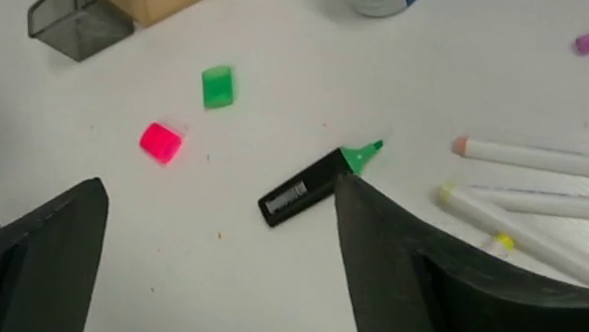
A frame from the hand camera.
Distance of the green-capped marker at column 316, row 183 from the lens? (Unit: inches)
Somewhere near 14.5 in.
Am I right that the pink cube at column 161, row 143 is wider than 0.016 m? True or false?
true
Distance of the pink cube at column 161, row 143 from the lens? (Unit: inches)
17.5 in, roughly.
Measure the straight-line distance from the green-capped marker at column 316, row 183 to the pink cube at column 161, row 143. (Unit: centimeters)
Around 14.3 cm, point to point.
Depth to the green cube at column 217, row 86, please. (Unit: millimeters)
Its depth is about 437 mm.
